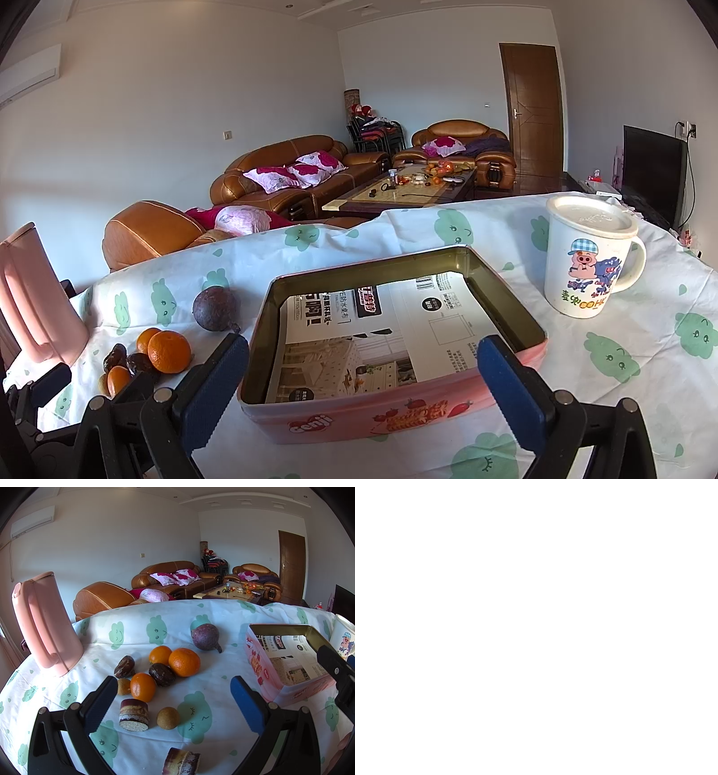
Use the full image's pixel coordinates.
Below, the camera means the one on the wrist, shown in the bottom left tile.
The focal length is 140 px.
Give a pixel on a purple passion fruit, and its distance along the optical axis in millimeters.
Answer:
[205,637], 224 millimeters

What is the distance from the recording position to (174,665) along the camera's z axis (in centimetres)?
18.7

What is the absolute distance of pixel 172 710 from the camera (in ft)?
0.450

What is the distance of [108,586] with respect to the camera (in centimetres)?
109.1

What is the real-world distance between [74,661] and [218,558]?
4.250 metres

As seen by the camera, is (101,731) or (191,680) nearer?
(101,731)

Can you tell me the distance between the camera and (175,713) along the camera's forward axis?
0.135 metres

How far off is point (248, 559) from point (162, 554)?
2.586 m

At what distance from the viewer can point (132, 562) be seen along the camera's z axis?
7.486ft

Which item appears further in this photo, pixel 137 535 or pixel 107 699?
pixel 137 535

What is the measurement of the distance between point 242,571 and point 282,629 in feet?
12.535

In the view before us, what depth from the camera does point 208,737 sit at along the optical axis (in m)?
0.117

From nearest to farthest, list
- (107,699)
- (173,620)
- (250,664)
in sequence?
(107,699), (250,664), (173,620)

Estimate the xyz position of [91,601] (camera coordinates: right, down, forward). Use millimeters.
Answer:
(-761, -344, 1069)

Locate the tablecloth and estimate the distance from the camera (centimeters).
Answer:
[200, 713], 14.5 centimeters

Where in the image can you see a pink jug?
(44,624)

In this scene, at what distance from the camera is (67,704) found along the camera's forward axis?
153 mm

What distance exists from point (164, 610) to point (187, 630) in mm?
66

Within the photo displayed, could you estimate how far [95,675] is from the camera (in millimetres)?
211

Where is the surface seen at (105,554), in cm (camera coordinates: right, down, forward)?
(-117.8, -146.3, 180.5)
